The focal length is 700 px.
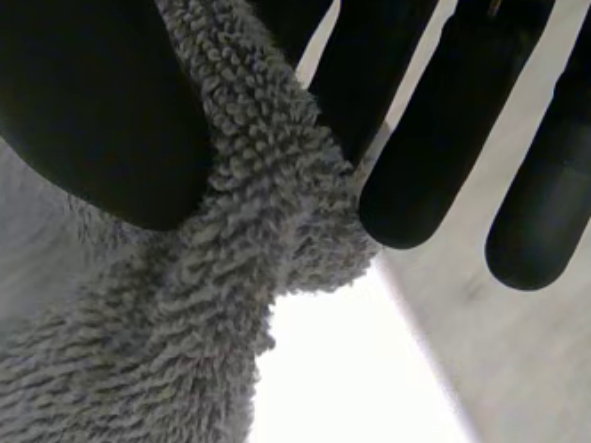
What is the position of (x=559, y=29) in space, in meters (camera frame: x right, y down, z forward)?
(0.241, -0.175, 0.643)

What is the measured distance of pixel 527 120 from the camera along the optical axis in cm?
65.8

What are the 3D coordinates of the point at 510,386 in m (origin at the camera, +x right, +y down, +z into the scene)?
(0.206, 0.159, 0.659)

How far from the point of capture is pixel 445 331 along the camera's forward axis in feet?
2.290

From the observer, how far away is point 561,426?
63.1 cm

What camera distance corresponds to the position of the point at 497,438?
665 mm

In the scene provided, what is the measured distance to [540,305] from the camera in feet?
2.120

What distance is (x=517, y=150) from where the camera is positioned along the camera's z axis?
66.3 centimetres

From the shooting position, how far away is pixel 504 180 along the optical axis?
2.193 ft

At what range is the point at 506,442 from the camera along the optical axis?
2.166 ft

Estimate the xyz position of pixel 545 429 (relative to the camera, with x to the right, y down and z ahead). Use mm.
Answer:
(234, 195, 639)

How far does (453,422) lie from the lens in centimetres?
66.5
